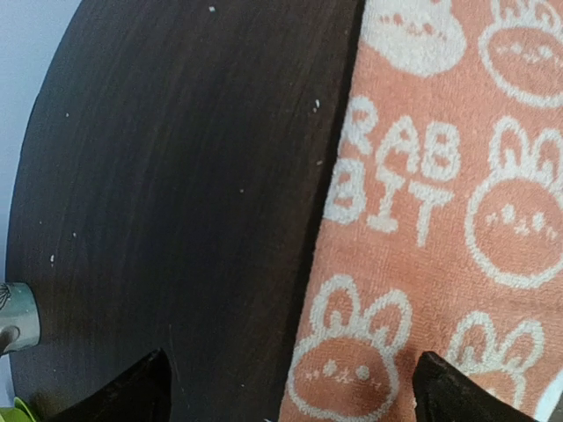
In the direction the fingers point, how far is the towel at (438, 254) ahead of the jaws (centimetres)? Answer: 2.6 cm
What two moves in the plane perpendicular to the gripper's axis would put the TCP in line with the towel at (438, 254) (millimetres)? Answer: 56 mm to the right, then 32 mm up
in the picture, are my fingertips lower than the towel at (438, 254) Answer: yes
